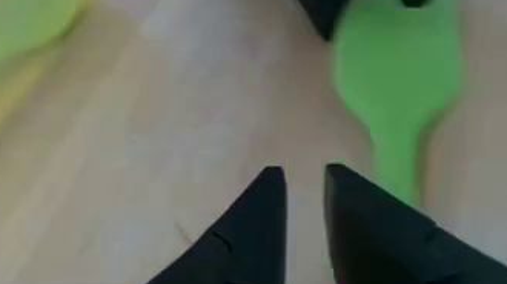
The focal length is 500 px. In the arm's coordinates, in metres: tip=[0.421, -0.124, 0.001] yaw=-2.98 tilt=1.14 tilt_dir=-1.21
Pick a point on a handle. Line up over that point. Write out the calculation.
Handle: pixel (400, 155)
Where the gripper would land: (322, 220)
Error right in the picture ≈ 0.022 m
Error up in the picture ≈ 0.011 m
Picture right, in the arm's axes = (cos(yaw), sin(yaw)) = (cos(-2.98), sin(-2.98)) = (-0.987, -0.161)
Picture up, in the arm's axes = (-sin(yaw), cos(yaw)) = (0.161, -0.987)
Move = error right * picture right + error up * picture up = 0.022 * (-0.987, -0.161) + 0.011 * (0.161, -0.987) = (-0.020, -0.014) m
Target = tip + move = (0.421, -0.124) + (-0.020, -0.014) = (0.401, -0.138) m
Distance to move = sqrt((-0.020)^2 + (-0.014)^2) = 0.024 m
Lined up before the move (within 0.02 m)? 0.024 >= 0.02, so no
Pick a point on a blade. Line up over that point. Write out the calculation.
Blade: pixel (401, 62)
Where the gripper would land: (322, 220)
Error right in the picture ≈ 0.029 m
Error up in the picture ≈ 0.042 m
Picture right, in the arm's axes = (cos(yaw), sin(yaw)) = (cos(-2.98), sin(-2.98)) = (-0.987, -0.161)
Picture up, in the arm's axes = (-sin(yaw), cos(yaw)) = (0.161, -0.987)
Move = error right * picture right + error up * picture up = 0.029 * (-0.987, -0.161) + 0.042 * (0.161, -0.987) = (-0.022, -0.046) m
Target = tip + move = (0.421, -0.124) + (-0.022, -0.046) = (0.399, -0.170) m
Distance to move = sqrt((-0.022)^2 + (-0.046)^2) = 0.051 m
Lined up before the move (within 0.02 m)? 0.051 >= 0.02, so no
